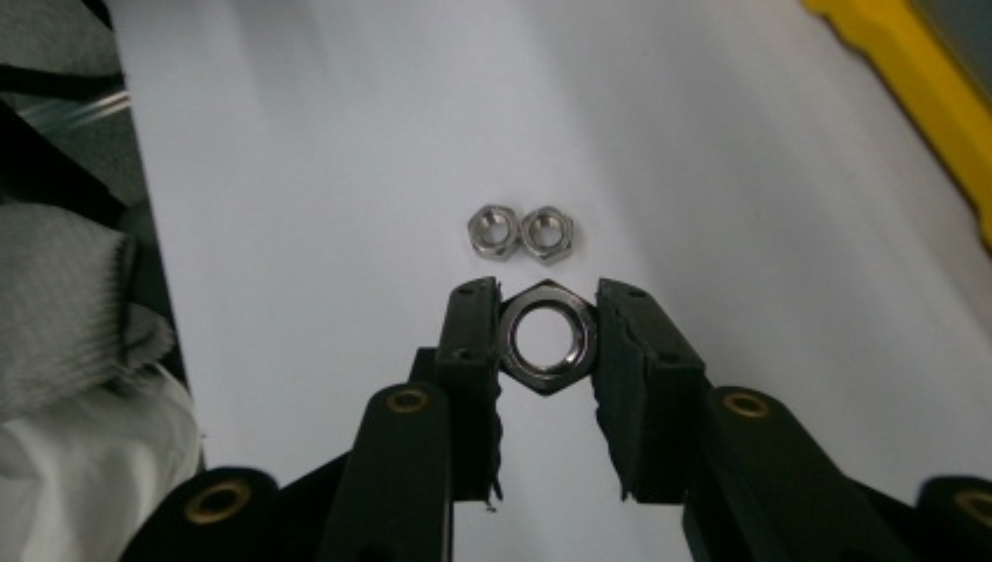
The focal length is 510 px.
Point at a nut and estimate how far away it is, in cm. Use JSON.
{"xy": [546, 228], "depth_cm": 22.1}
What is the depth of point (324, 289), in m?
0.232
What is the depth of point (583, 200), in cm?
22.3
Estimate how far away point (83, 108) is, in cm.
103.8
